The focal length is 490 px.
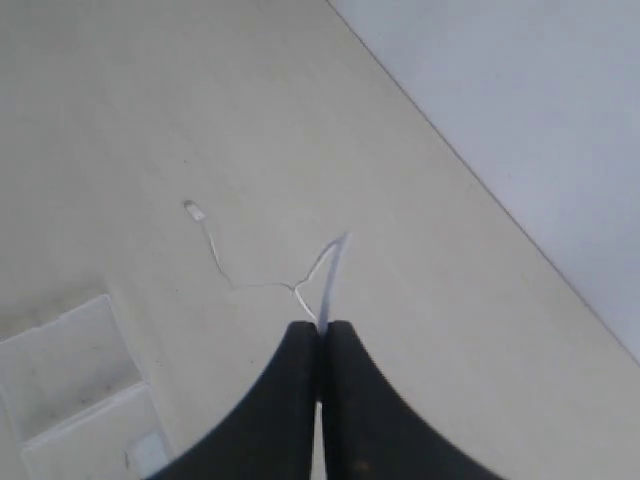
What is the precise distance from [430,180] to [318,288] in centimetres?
19.7

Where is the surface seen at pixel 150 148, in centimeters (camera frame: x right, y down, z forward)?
(-19.3, -8.3, 56.9)

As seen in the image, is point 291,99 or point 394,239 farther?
point 291,99

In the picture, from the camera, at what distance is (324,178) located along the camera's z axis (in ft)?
1.902

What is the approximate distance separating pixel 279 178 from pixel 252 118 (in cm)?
9.1

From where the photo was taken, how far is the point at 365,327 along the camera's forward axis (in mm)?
505

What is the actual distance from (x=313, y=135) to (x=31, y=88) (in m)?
0.335

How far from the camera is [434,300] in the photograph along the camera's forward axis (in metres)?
0.527

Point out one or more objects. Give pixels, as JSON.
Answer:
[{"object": "white earphone cable", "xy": [332, 271]}]

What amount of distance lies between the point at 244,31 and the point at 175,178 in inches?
9.59

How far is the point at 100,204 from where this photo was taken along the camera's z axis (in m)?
0.530

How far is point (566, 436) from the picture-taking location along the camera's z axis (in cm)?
48.0

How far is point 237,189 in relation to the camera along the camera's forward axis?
1.833 feet

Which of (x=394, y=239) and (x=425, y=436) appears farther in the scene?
(x=394, y=239)

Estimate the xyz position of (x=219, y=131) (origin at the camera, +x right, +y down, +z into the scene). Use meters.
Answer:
(-0.118, -0.106, 0.591)

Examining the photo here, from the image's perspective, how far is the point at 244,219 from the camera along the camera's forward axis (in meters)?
0.543

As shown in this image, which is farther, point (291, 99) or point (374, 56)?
point (374, 56)

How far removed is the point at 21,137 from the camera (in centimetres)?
55.4
